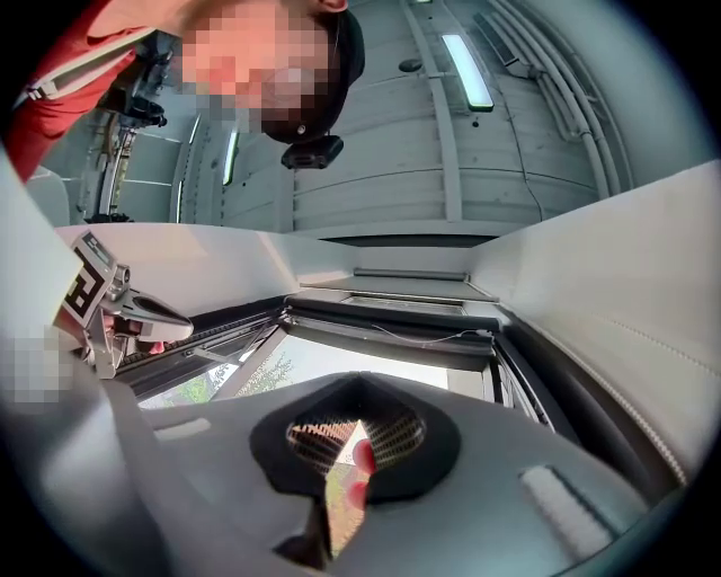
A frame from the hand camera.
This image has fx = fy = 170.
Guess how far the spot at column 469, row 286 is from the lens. 31 inches
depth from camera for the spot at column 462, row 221 40 inches
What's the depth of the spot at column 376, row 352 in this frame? 19 inches
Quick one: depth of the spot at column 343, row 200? 62 inches
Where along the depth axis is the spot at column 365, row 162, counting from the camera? 57 inches
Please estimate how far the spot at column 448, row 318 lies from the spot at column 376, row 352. 9 inches
